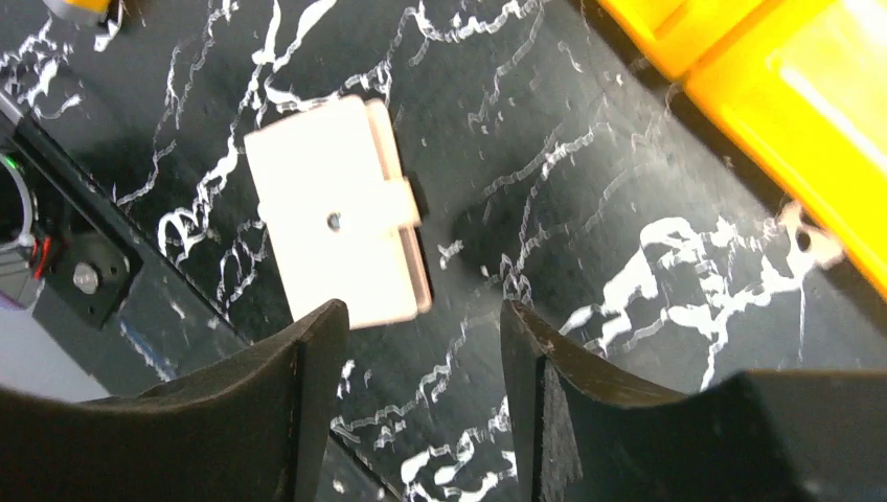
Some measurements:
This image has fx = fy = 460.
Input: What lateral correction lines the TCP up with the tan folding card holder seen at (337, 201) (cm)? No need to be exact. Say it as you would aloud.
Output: five centimetres left
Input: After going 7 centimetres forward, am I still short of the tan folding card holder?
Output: yep
